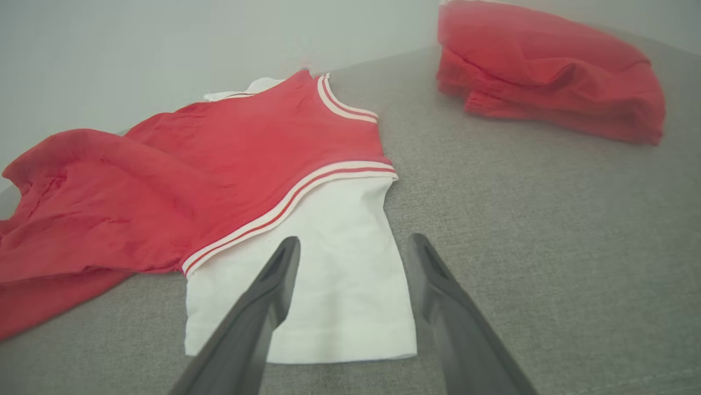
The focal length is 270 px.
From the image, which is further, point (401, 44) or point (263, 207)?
point (401, 44)

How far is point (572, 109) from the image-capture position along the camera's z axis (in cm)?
17.8

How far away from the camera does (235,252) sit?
0.170m

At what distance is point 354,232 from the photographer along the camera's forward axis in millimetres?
164

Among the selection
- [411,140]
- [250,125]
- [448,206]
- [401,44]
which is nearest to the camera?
[448,206]

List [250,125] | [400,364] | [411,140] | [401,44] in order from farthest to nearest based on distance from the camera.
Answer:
[401,44] > [250,125] > [411,140] > [400,364]

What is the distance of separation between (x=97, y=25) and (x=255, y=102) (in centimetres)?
51.9

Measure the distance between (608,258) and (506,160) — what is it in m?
0.086

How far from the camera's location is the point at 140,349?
0.548ft

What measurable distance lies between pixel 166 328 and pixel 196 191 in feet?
0.342

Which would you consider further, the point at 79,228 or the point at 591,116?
the point at 79,228

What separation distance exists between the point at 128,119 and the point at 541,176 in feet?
2.879

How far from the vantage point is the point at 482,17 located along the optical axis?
8.77 inches

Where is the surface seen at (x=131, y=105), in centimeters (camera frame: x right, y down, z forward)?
(-53.6, -28.2, 65.0)

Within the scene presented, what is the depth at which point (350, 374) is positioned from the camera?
13.8cm

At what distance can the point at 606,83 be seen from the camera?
0.172 meters

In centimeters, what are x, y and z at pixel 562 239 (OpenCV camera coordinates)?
(12.1, 1.1, 15.1)

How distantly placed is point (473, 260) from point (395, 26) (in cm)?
56.4

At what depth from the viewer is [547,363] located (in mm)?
121

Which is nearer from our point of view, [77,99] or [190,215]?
[190,215]

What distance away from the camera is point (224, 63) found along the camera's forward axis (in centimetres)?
58.6

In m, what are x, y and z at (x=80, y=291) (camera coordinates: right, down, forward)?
(-0.198, 0.052, 0.192)

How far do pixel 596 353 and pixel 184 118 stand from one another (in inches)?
17.24
